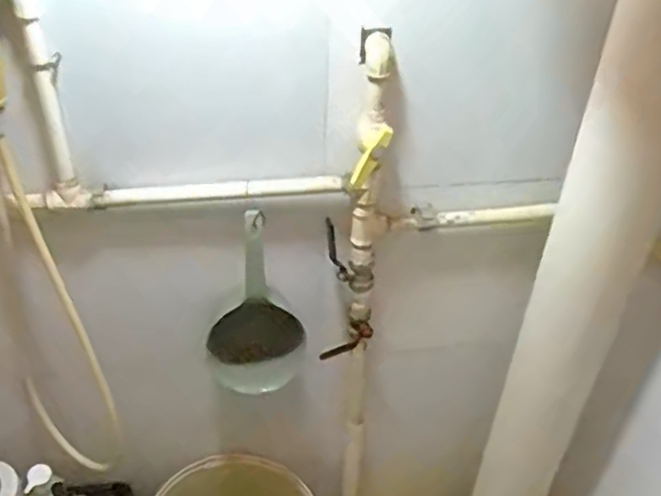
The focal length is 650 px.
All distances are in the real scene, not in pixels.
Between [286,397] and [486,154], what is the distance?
18.95 inches

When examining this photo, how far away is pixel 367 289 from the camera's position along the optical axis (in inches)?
36.69

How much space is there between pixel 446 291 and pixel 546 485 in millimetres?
376

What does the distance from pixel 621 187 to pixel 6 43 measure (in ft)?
2.255

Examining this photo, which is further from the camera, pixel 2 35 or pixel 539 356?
pixel 539 356

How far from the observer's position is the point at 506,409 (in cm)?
102.4

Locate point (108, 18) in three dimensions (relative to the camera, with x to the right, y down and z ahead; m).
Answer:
(-0.291, -0.299, 0.856)

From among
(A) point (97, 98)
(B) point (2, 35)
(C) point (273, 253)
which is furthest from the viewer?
(A) point (97, 98)

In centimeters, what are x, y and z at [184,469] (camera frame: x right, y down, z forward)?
(-25.4, 38.6, 109.0)

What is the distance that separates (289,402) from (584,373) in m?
0.434

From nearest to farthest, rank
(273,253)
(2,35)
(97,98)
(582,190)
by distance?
(2,35), (582,190), (273,253), (97,98)

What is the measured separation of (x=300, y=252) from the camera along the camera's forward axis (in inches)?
35.31

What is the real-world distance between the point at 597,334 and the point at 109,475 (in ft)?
2.612

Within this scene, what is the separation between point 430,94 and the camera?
37.81 inches

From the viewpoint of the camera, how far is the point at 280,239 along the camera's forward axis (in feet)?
2.868

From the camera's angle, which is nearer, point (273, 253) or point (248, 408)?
point (273, 253)

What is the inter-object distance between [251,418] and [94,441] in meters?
0.283

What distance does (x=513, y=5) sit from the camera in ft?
2.957

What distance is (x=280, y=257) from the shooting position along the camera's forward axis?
2.924ft

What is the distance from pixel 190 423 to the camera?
1.049 metres

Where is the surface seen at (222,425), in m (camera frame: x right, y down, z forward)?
(-0.175, 0.287, 1.024)

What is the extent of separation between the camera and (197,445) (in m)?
1.068

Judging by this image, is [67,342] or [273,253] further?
[67,342]
